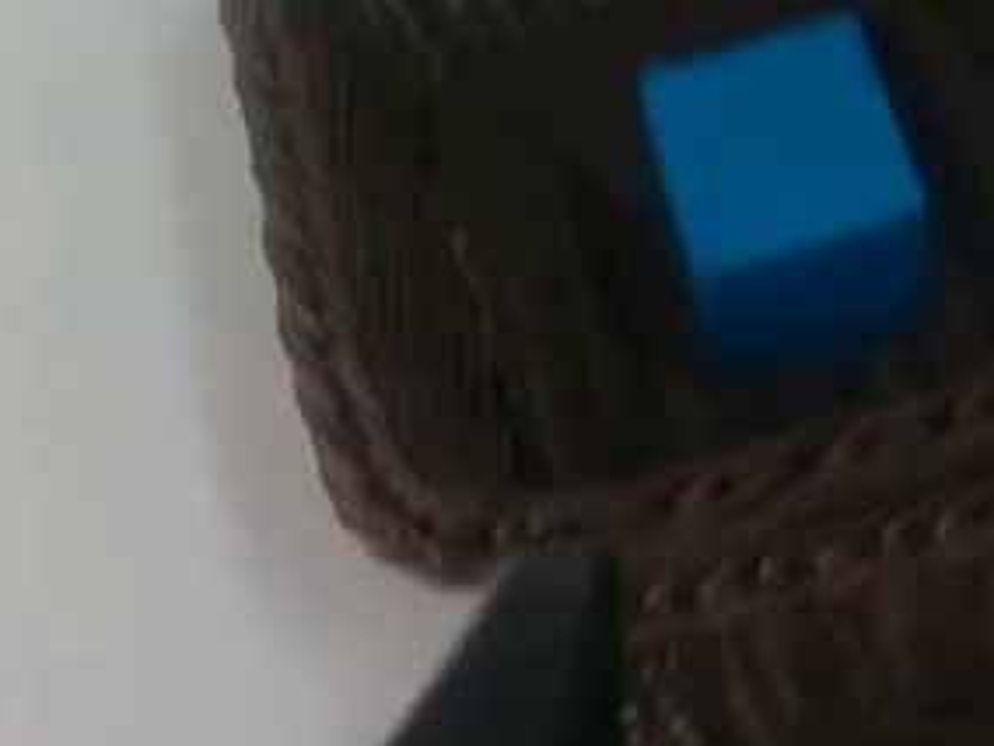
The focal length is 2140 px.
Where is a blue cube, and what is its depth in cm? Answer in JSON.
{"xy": [792, 190], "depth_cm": 43.9}
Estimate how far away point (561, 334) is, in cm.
48.3
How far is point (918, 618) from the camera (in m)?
0.411
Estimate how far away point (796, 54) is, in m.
0.456
